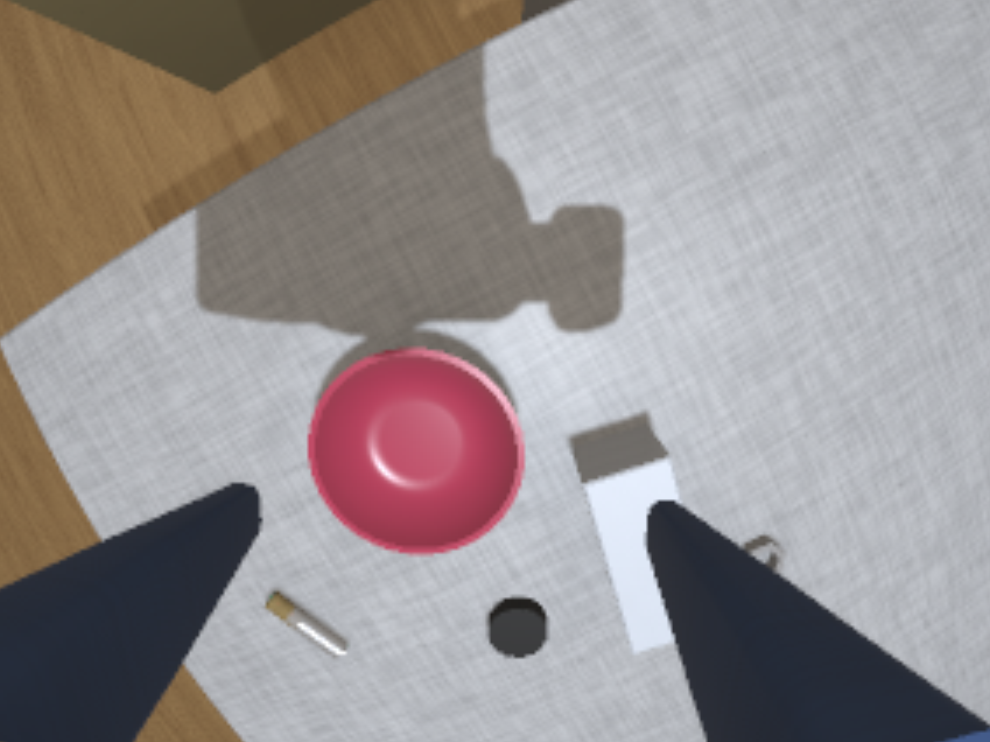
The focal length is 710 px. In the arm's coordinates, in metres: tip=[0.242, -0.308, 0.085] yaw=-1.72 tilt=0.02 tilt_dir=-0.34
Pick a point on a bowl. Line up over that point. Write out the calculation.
Bowl: pixel (418, 449)
Where the gripper would land: (475, 383)
Error right in the picture ≈ -0.025 m
Error up in the picture ≈ -0.033 m
Picture right, in the arm's axes = (cos(yaw), sin(yaw)) = (cos(-1.72), sin(-1.72)) = (-0.149, -0.989)
Picture up, in the arm's axes = (-sin(yaw), cos(yaw)) = (0.989, -0.149)
Move = error right · picture right + error up · picture up = -0.025 · (-0.149, -0.989) + (-0.033) · (0.989, -0.149) = (-0.029, 0.030) m
New position = tip + move = (0.242, -0.308) + (-0.029, 0.030) = (0.213, -0.278) m
Length of the move = √((-0.029)² + 0.030²) = 0.042 m
Lined up before the move (within 0.02 m)? 0.042 ≥ 0.02, so no
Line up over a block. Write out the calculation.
Block: pixel (620, 519)
Where the gripper would land: (475, 383)
Error right in the picture ≈ 0.057 m
Error up in the picture ≈ -0.046 m
Picture right, in the arm's axes = (cos(yaw), sin(yaw)) = (cos(-1.72), sin(-1.72)) = (-0.149, -0.989)
Picture up, in the arm's axes = (-sin(yaw), cos(yaw)) = (0.989, -0.149)
Move = error right · picture right + error up · picture up = 0.057 · (-0.149, -0.989) + (-0.046) · (0.989, -0.149) = (-0.054, -0.050) m
New position = tip + move = (0.242, -0.308) + (-0.054, -0.050) = (0.188, -0.358) m
Length of the move = √((-0.054)² + (-0.050)²) = 0.074 m
Lined up before the move (within 0.02 m)? 0.074 ≥ 0.02, so no
